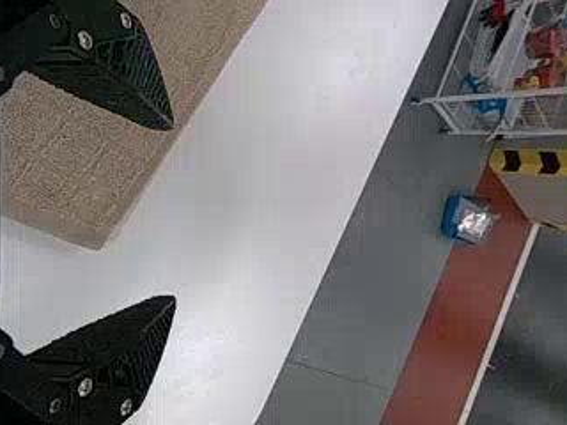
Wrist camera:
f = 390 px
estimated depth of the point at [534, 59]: 1.4 metres
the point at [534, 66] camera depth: 1.4 metres
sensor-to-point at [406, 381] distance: 1.9 metres
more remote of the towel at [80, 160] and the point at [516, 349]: the point at [516, 349]
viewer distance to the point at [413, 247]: 1.8 metres
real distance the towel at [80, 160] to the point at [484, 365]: 2.8 metres
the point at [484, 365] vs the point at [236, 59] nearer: the point at [236, 59]
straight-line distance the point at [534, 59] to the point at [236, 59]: 1.5 metres
